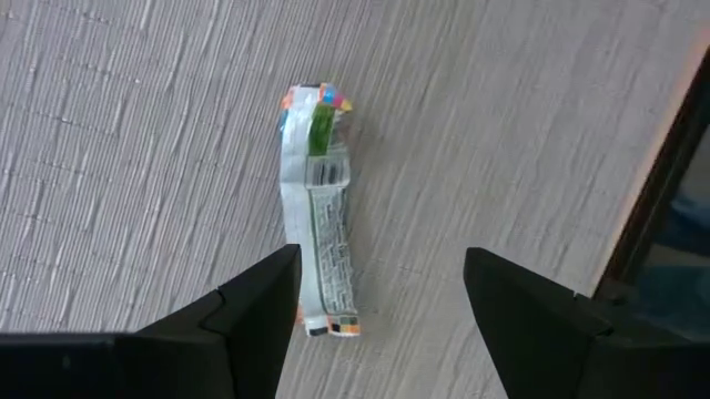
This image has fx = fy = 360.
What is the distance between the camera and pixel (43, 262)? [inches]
8.0in or so.
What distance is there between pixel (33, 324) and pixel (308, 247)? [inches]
I'd say 6.6in.
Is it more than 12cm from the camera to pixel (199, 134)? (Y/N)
Y
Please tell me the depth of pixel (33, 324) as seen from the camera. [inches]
Depth: 8.2in.
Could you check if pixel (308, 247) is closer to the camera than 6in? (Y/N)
N
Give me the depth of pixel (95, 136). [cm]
The depth is 19.8cm.
